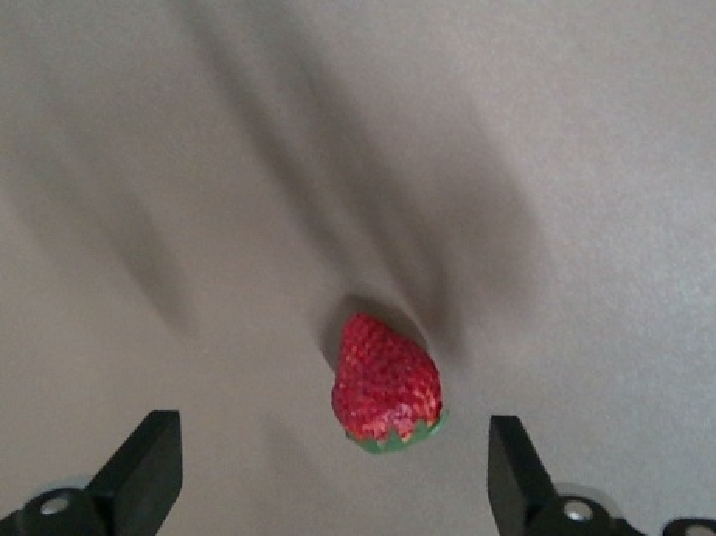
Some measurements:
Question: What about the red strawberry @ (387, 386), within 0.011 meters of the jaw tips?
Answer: No

